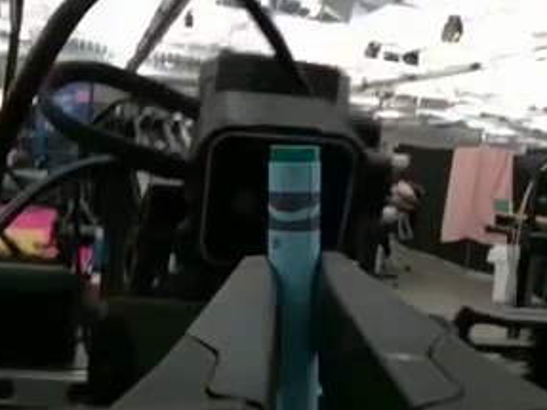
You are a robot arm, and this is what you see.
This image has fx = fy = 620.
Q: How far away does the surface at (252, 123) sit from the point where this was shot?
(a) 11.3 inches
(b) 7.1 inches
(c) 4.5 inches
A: (b) 7.1 inches
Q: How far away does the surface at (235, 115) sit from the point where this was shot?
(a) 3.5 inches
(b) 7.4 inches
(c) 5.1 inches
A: (b) 7.4 inches
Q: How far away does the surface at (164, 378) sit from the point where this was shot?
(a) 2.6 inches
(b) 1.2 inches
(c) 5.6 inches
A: (a) 2.6 inches
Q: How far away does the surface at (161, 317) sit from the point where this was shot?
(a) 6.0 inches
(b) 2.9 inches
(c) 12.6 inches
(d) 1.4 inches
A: (a) 6.0 inches
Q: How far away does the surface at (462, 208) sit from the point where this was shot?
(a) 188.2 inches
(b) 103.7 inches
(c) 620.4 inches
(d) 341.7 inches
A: (a) 188.2 inches
